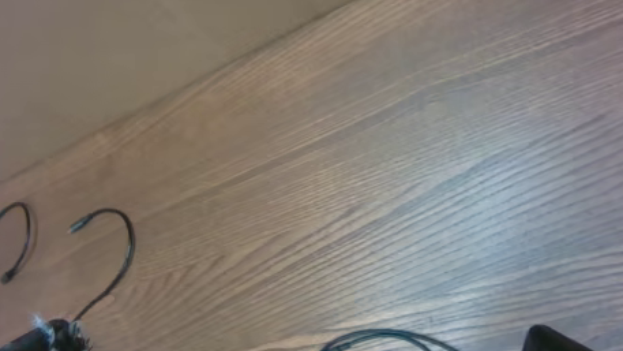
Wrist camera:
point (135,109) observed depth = 664 millimetres
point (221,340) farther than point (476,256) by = 82 millimetres
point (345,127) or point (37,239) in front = Point (345,127)
